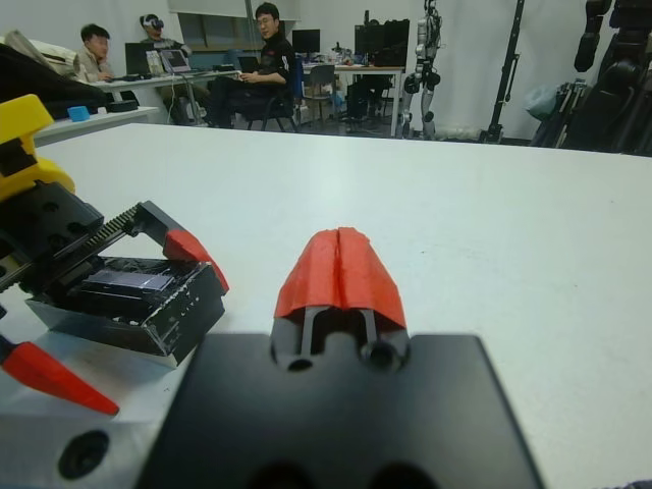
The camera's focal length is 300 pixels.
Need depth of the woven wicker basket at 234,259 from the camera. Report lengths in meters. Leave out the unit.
No woven wicker basket visible.
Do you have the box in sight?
Yes.
